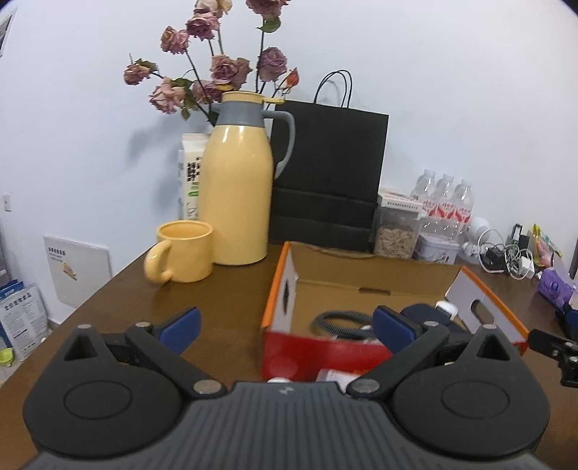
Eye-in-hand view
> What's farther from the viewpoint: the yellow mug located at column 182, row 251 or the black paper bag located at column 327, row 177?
the black paper bag
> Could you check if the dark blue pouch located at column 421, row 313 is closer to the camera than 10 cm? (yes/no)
no
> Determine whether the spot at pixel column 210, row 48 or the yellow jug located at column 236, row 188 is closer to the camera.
the yellow jug located at column 236, row 188
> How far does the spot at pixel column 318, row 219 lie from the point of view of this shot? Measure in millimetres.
roughly 602 mm
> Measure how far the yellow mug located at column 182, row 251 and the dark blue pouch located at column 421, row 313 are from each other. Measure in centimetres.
roughly 36.3 cm
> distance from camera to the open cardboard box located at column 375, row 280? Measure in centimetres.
roughly 44.2 cm
